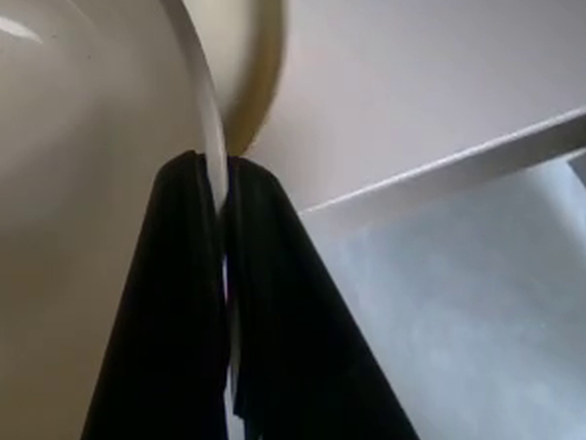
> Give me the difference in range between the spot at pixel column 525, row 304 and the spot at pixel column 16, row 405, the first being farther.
18.7 in.
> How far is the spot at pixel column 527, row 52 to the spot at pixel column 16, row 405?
7.5 in.
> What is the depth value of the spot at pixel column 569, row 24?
8.8 in.
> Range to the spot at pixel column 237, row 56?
9.3 in.
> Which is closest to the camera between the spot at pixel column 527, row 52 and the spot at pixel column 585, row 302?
The spot at pixel column 527, row 52.
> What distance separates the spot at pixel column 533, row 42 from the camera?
8.8 in.
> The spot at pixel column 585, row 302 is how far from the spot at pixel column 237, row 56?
19.6 in.
